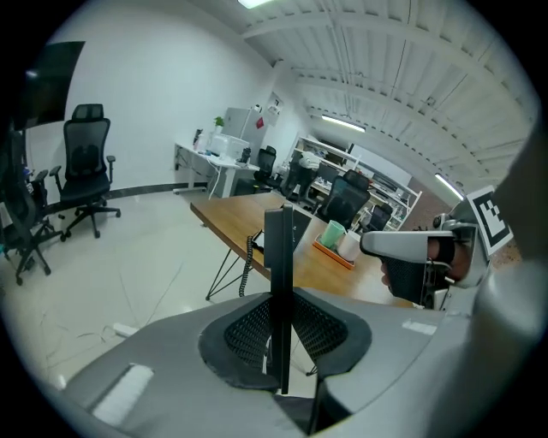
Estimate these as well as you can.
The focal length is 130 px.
Out of the spot at pixel x=206, y=287 and the spot at pixel x=306, y=217, which is closer in? -> The spot at pixel x=306, y=217, it seems.
Out of the handset at x=259, y=242 and the spot at pixel x=301, y=112, which is closer in? -> The handset at x=259, y=242, it seems.
Out of the spot at pixel x=350, y=281 and the spot at pixel x=192, y=240, which is closer in? -> The spot at pixel x=350, y=281, it seems.
Out of the spot at pixel x=367, y=135 and the spot at pixel x=378, y=238, which is closer in? -> The spot at pixel x=378, y=238, it seems.
What's the length of the vector from the spot at pixel x=350, y=281 to the handset at x=259, y=242, in cm? -> Somewhere around 31.6cm.
